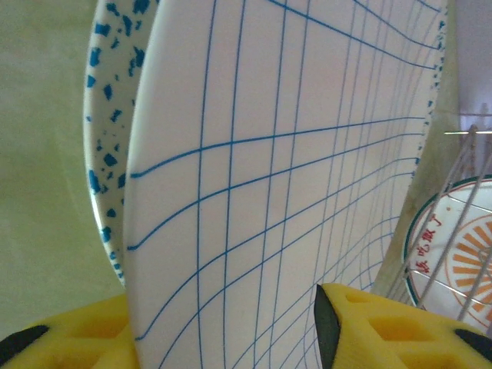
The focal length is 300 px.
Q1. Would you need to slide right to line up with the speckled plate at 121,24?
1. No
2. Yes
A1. 1.

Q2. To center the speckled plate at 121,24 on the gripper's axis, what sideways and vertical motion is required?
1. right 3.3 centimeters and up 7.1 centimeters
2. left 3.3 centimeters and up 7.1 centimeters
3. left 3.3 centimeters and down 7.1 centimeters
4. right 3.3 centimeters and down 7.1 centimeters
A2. 2.

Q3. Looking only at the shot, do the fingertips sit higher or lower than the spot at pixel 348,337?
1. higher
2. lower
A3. 1.

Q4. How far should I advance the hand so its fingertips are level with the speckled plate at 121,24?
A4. 1.7 centimeters.

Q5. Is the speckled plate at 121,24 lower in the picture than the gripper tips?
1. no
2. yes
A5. 1.

